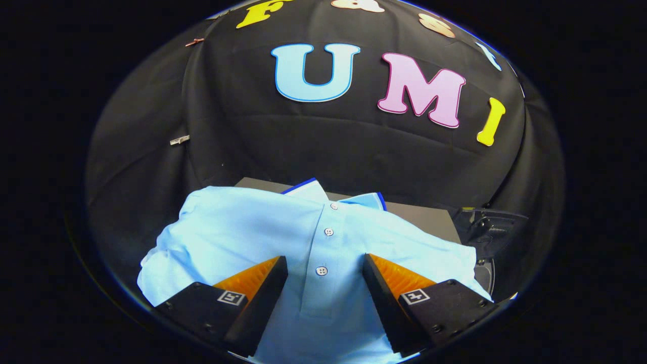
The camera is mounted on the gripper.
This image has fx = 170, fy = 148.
### Which one is farther, camera-wise: point (448,204) or point (452,109)?
point (448,204)

### Point (397,160) — depth (cm)?
67.5 cm

### Give me the depth of point (389,148). Answer in cm.
64.7 cm

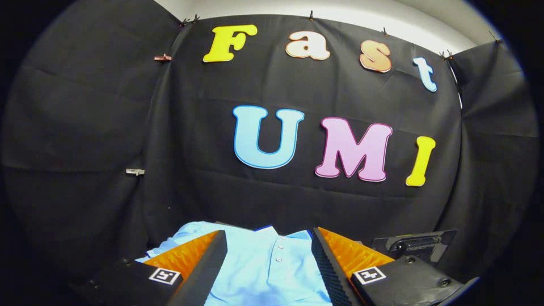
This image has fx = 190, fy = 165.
### Point (253,187) — depth (cm)?
85.3 cm

### Give me the depth of point (163,134). Answer in cm.
84.6 cm

